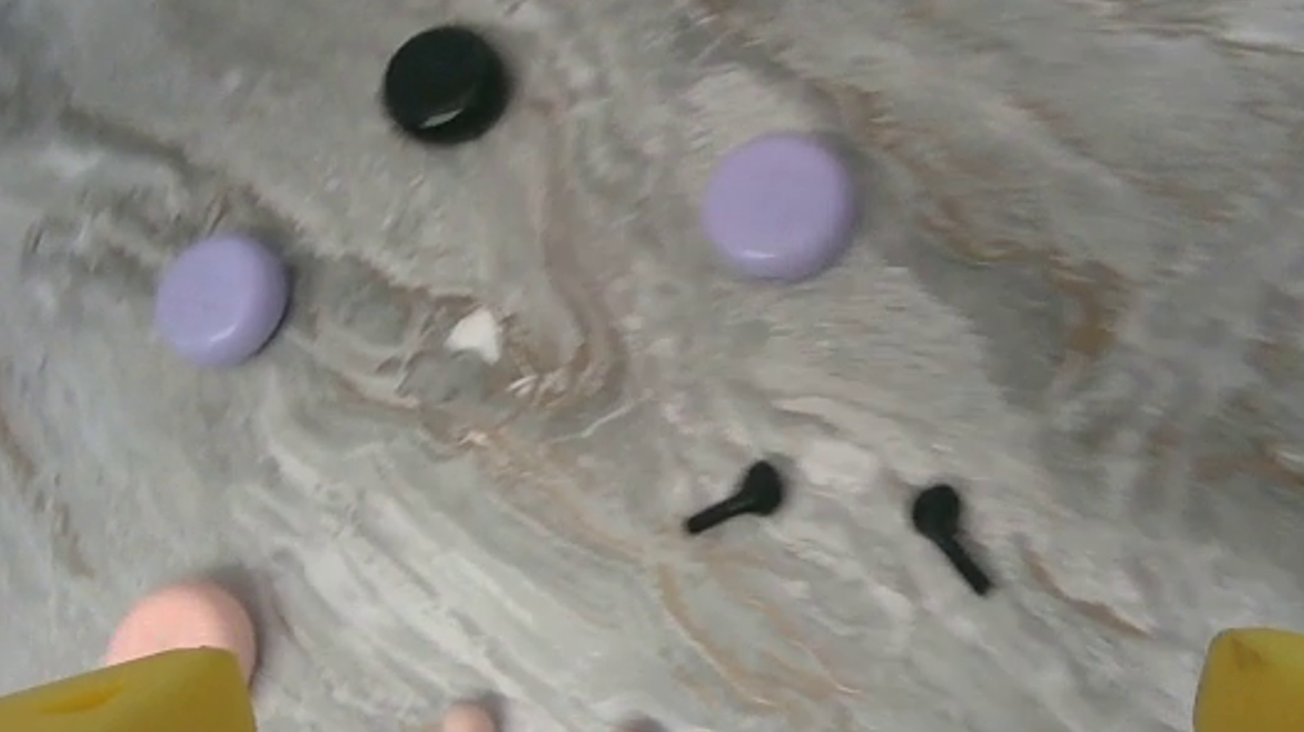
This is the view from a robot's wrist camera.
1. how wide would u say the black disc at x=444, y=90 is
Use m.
0.047 metres
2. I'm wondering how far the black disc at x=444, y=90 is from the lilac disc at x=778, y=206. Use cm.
13.8 centimetres
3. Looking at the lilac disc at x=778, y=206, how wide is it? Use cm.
4.9 centimetres
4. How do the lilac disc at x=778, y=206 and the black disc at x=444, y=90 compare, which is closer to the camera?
The lilac disc
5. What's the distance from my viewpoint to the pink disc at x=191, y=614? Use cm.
30.4 centimetres
